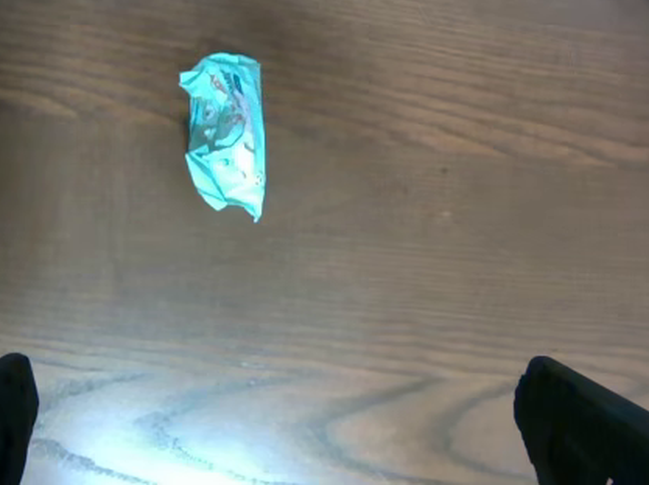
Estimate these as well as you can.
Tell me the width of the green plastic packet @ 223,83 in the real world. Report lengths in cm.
5.2 cm
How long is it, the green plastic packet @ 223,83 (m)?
0.106 m
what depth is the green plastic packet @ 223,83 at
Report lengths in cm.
35.0 cm
